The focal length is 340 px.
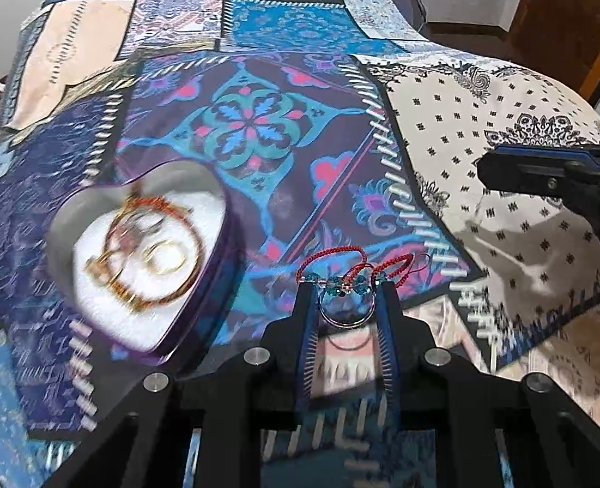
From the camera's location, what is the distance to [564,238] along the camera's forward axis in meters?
0.17

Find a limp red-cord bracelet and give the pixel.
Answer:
(359, 267)

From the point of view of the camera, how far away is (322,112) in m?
0.22

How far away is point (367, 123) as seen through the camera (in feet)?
0.73

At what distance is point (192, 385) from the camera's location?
7.7cm

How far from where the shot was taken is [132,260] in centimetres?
14.2

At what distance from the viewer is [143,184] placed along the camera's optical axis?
166mm

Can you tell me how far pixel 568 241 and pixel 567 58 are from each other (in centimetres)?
188.6

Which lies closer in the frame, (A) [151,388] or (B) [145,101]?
(A) [151,388]

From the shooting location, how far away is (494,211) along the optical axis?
20.3 centimetres

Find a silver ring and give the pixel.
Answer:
(348, 311)

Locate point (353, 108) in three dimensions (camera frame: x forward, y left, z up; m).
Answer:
(0.224, -0.037, 0.097)

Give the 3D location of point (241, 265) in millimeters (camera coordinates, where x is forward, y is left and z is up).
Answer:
(173, 31, -11)

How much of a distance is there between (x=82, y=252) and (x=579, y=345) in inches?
11.41

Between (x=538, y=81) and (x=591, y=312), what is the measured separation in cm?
24.6

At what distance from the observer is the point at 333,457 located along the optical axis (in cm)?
11.9

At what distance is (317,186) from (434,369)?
0.15m

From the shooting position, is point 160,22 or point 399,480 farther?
point 160,22

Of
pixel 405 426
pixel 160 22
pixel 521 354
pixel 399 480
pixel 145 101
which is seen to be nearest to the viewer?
pixel 405 426
